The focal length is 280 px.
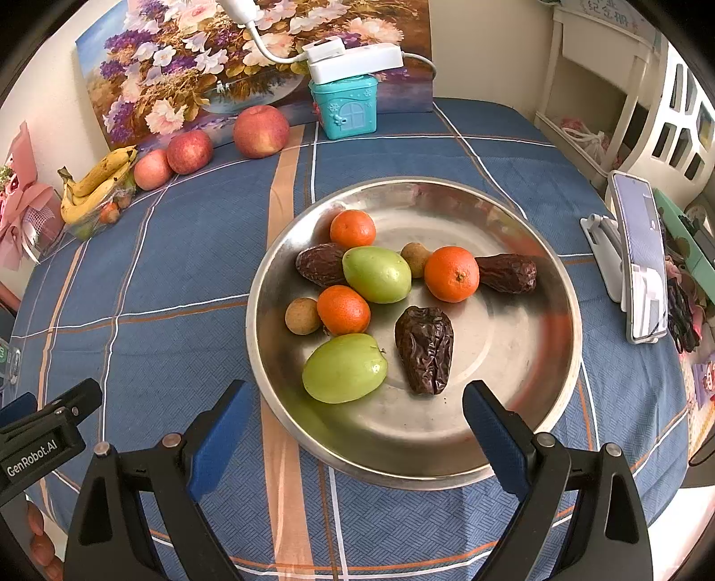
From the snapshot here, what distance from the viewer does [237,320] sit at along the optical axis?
0.20m

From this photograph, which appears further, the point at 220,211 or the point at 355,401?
the point at 220,211

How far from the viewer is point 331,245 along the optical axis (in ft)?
0.64

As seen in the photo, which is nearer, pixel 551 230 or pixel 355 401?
pixel 355 401

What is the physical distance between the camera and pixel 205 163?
0.33 m

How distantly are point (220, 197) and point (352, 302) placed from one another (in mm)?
229

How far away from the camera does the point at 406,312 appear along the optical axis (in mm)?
166

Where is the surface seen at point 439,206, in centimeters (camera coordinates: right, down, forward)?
(7.3, -8.9, 22.3)

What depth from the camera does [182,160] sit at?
0.30 meters

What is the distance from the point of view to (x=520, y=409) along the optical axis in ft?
0.48

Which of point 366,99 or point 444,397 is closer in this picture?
point 444,397

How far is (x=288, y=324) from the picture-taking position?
18.4 cm

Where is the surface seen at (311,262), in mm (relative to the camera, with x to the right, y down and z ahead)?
(-32, -32, 194)

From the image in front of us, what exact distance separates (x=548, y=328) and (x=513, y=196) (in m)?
0.16

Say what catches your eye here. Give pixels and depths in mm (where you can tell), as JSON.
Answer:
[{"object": "round steel plate", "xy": [511, 218], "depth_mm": 194}, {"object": "stand", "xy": [639, 259]}, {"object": "teal house-shaped box", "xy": [346, 110], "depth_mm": 282}]

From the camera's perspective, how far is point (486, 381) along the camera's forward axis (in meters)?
0.17

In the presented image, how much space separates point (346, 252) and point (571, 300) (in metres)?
0.17

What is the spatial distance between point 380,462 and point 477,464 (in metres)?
0.05
